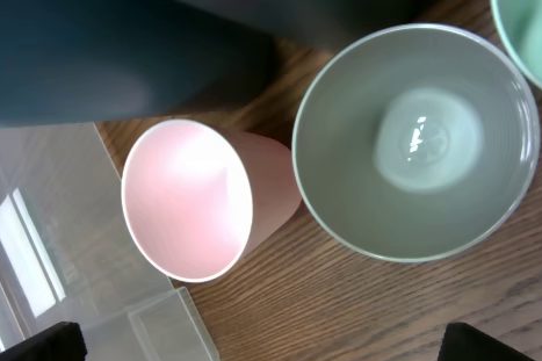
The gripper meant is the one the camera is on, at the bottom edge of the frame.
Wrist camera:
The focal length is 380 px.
Along the tool axis, the bowl seen at x=418, y=132 sits beyond the tool tip by 120 mm.
With respect to the fingers, the bowl seen at x=418, y=132 is located on the right.
Measured in the wrist cam image, the bowl seen at x=418, y=132's vertical distance from the end effector's aim line is 26 mm up.
The sideways correction needed to align the end effector with the pink cup is 29 mm to the left.
